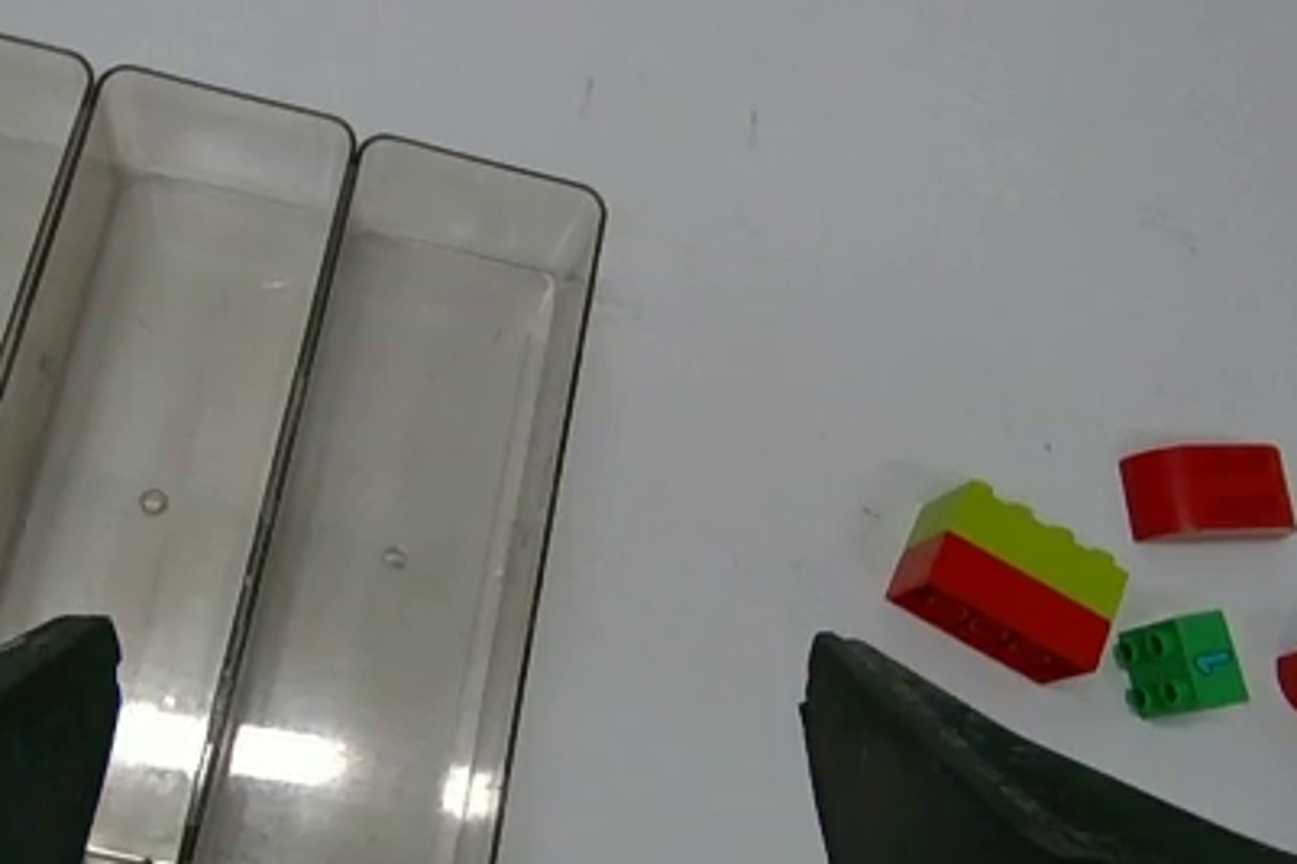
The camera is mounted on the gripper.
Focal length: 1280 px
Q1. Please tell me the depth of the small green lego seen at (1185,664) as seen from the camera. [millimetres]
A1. 417 millimetres

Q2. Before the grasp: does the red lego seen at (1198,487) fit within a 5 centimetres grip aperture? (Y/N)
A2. Y

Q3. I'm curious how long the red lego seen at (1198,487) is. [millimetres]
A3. 56 millimetres

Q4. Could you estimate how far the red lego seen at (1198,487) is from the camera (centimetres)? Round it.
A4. 45 centimetres

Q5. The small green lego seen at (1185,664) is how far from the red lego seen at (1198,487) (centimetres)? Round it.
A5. 7 centimetres

